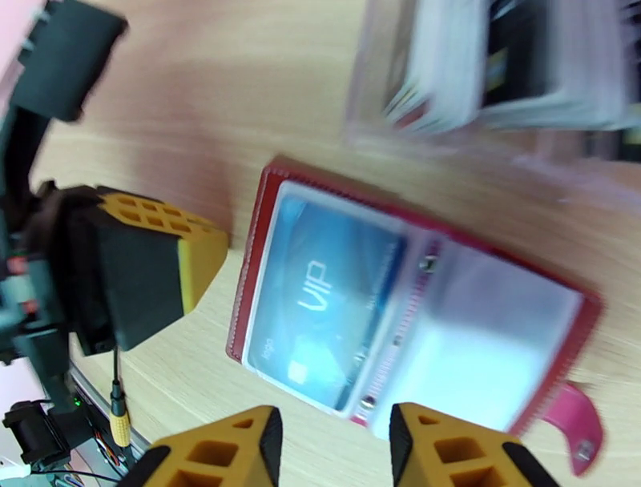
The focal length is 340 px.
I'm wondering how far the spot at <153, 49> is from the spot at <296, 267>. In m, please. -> 0.179
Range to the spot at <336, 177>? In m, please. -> 0.137
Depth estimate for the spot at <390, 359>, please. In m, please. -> 0.133
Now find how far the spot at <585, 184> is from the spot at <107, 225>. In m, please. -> 0.178
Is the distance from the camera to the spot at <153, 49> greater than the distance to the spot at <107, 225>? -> yes
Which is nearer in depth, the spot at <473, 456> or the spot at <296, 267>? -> spot at <473, 456>
